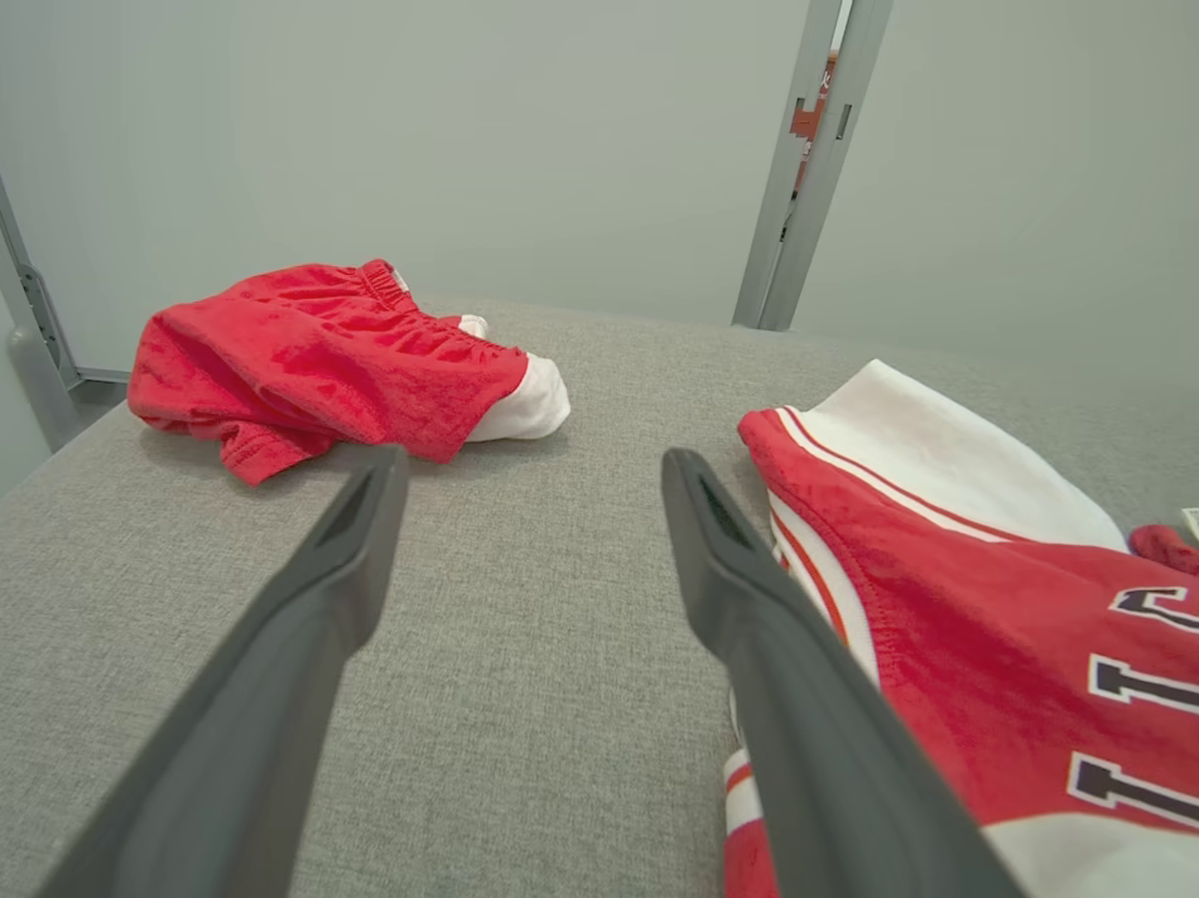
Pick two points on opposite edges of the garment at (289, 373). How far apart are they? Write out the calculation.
Real span ≈ 18.2 cm
Opposite edges: (129, 393), (507, 348)
Span in pixels = √((507 - 129)² + (393 - 348)²) = 381 px
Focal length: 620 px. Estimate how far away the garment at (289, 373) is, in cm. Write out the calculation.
Distance from the camera = focal length × real span / span in pixels = 620 × 18.2 / 381 = 29.6 cm
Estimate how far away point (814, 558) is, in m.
0.235
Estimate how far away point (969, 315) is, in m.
0.729
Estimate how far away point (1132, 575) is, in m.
0.205
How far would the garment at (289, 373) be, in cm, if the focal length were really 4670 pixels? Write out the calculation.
Distance from the camera = focal length × real span / span in pixels = 4670 × 18.2 / 381 = 223.1 cm
